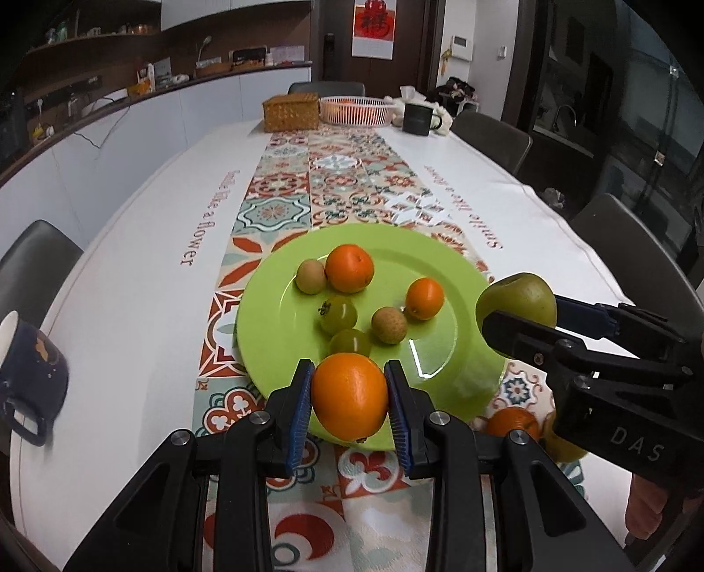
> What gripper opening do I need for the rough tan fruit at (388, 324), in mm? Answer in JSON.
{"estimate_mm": 27}
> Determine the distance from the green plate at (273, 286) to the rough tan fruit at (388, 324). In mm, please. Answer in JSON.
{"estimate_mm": 102}
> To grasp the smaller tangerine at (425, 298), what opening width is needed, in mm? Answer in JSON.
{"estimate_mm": 31}
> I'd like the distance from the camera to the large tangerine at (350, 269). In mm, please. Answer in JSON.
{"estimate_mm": 211}
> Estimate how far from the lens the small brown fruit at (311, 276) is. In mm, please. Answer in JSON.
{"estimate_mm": 216}
